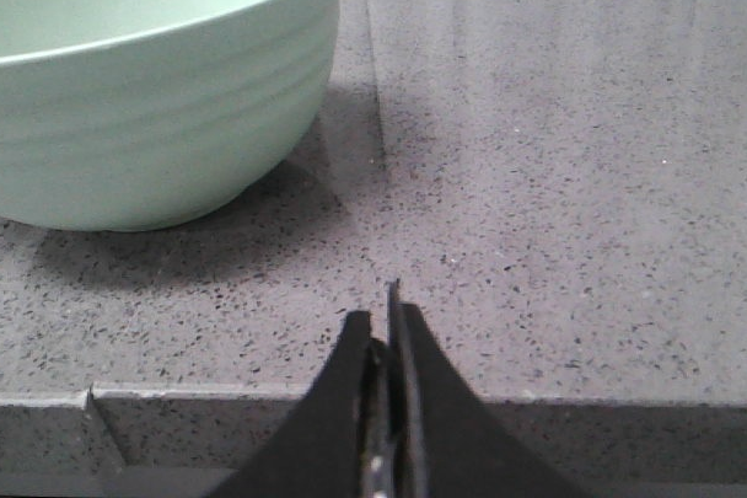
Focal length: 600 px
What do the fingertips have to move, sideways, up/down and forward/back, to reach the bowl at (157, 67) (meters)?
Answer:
0.068 left; 0.041 up; 0.083 forward
